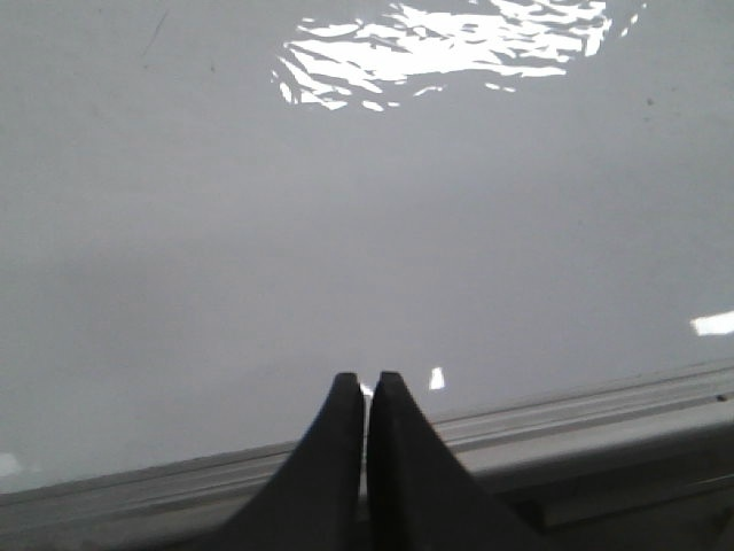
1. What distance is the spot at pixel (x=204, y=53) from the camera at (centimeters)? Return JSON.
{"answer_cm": 16.7}
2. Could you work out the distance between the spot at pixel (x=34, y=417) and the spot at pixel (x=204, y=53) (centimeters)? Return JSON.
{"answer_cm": 10.9}
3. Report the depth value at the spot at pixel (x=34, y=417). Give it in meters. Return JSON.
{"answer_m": 0.148}
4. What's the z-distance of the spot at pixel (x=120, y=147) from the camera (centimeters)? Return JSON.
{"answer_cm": 15.9}
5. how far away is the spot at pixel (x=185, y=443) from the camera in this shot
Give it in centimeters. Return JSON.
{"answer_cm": 15.0}
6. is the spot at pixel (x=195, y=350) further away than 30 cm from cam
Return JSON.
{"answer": false}
